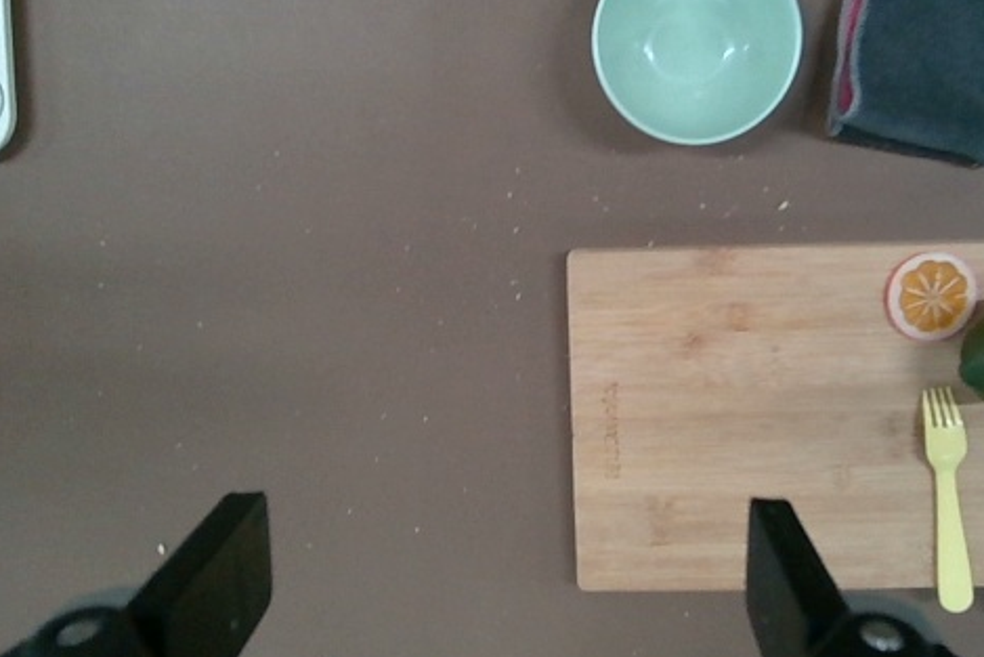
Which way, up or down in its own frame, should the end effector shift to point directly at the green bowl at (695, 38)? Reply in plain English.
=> In the gripper frame, pointing straight at the green bowl at (695, 38) requires the gripper to move up.
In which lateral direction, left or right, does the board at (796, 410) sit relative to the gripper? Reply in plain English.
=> Relative to my fingers, the board at (796, 410) is on my right.
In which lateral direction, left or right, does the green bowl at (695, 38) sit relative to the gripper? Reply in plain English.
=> Relative to my fingers, the green bowl at (695, 38) is on my right.
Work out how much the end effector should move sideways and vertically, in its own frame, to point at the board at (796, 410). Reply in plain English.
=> The in-plane displacement from the gripper axis to the board at (796, 410) amounts to 6.4 inches to the right and 4.2 inches down.
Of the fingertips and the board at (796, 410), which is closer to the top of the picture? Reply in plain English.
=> The board at (796, 410) is nearer the top of the picture than the fingertips.
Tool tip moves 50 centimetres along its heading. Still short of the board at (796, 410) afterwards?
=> no
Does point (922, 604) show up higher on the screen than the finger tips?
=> No.
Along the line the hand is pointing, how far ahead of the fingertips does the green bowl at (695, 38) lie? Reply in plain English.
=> In the gripper's forward direction, the gap from the tips to the green bowl at (695, 38) measures 14.0 inches.
